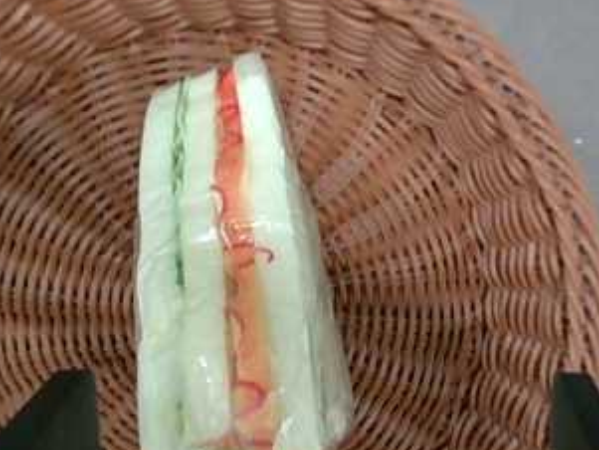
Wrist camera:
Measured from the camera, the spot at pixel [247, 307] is 226 millimetres away.
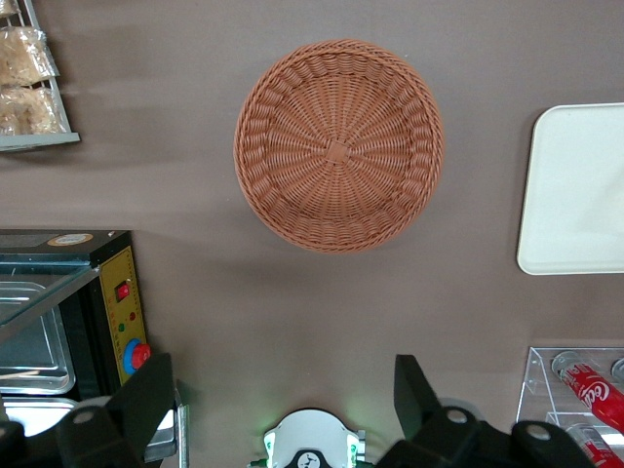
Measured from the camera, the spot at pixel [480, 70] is 540 millimetres away.
